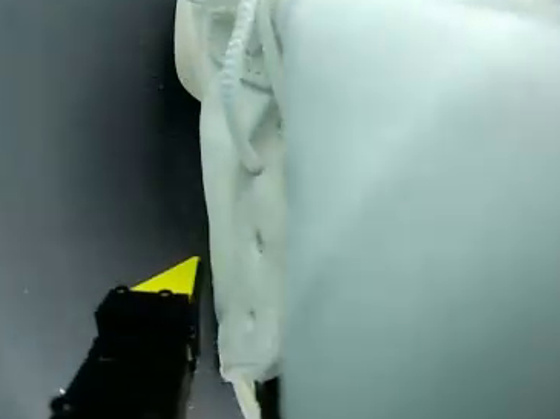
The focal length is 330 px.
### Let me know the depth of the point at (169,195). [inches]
5.9 inches

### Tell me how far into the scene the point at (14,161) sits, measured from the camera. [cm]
12.4 centimetres

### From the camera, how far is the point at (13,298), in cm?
14.0 centimetres

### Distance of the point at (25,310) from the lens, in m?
0.144 metres

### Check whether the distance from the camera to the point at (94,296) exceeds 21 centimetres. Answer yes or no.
no

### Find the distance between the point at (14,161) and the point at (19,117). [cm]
2.4 centimetres

